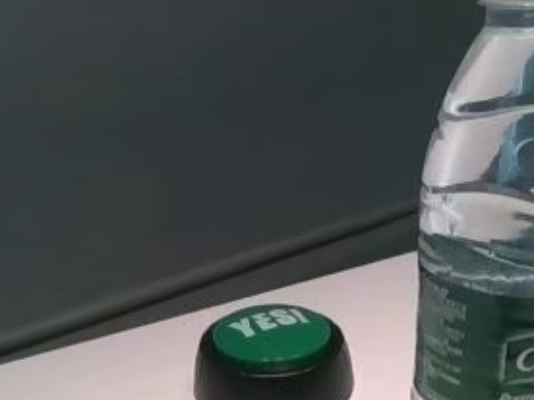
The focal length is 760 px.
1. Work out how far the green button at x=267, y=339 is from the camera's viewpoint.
Approximately 0.393 m.
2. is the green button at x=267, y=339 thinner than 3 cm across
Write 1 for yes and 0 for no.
0
